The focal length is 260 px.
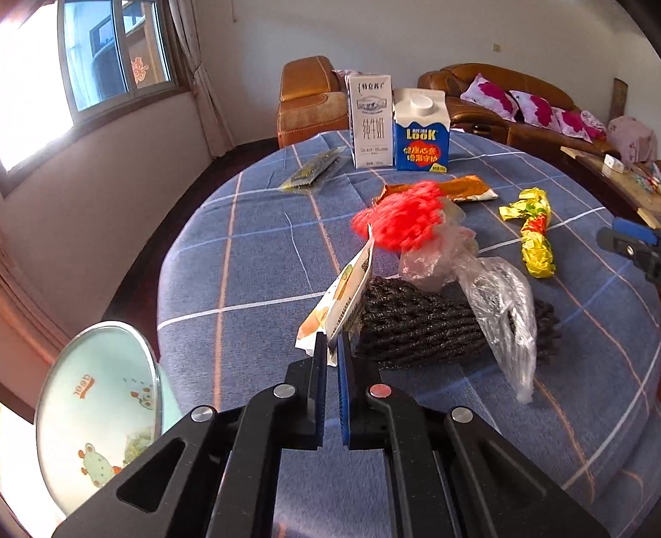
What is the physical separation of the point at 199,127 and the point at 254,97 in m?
0.578

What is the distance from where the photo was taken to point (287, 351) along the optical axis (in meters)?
0.150

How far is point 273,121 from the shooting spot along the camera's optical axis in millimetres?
2225

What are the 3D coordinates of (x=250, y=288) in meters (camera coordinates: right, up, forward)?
(-0.060, -0.015, 0.192)

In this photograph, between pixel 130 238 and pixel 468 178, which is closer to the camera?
pixel 468 178

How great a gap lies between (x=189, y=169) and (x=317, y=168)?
6.386ft

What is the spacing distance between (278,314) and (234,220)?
14.1cm

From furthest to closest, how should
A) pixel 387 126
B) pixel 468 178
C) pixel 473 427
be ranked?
pixel 387 126, pixel 468 178, pixel 473 427

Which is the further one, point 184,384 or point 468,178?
point 468,178

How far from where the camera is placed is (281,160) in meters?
0.379

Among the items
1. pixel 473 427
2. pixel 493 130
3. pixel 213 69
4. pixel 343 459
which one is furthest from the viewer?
pixel 213 69

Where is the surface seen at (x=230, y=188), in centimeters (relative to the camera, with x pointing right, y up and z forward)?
(-13.5, 10.9, 32.8)

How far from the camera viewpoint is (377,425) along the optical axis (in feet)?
0.216

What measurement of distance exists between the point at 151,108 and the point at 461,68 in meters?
2.553

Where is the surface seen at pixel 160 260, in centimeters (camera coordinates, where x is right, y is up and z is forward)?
(-99.7, 5.8, 132.5)

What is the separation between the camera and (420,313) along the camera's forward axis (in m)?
0.129

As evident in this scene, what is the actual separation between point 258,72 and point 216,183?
3.687ft

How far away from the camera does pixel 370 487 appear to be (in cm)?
8.6

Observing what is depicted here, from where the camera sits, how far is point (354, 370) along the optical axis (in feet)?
0.296

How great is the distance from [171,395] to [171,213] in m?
1.768

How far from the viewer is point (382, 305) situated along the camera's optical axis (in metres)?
0.134

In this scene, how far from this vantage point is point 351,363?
0.095 m
